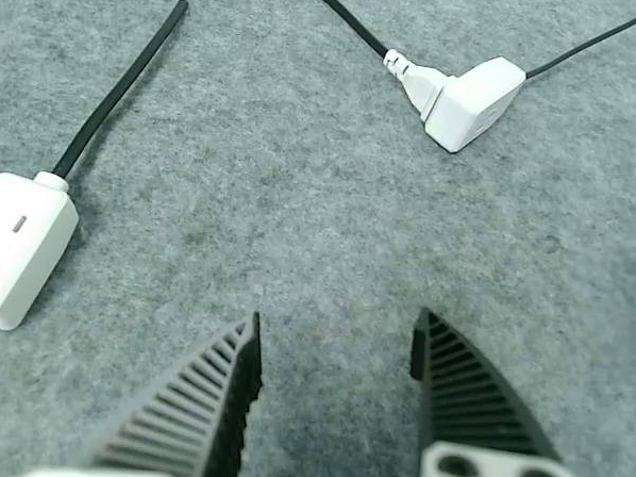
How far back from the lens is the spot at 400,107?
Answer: Approximately 8.2 in
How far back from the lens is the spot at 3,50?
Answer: Approximately 7.3 in
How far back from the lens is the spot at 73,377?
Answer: Approximately 5.7 in
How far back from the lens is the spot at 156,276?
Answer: Approximately 6.2 in
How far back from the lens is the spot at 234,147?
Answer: Approximately 7.2 in
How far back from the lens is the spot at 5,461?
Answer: Approximately 5.2 in
